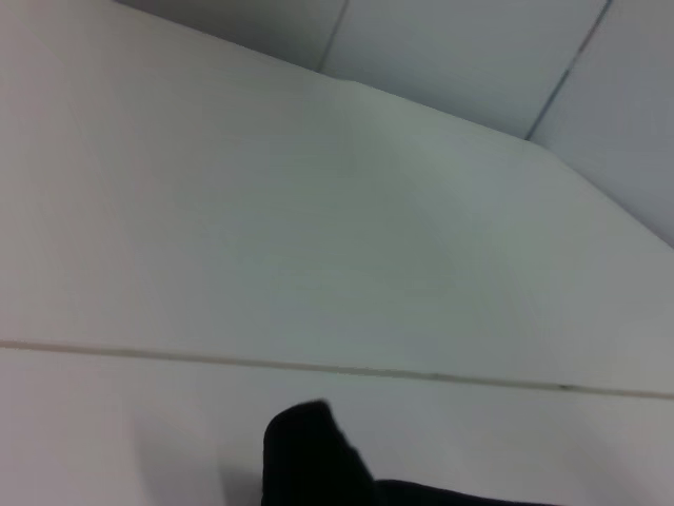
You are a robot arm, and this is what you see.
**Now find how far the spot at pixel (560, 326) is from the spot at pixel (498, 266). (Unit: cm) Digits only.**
7.7

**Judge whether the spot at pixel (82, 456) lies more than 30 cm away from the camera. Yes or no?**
No.

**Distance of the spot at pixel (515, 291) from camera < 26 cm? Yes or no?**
No.

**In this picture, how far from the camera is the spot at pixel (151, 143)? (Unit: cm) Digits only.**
46.6

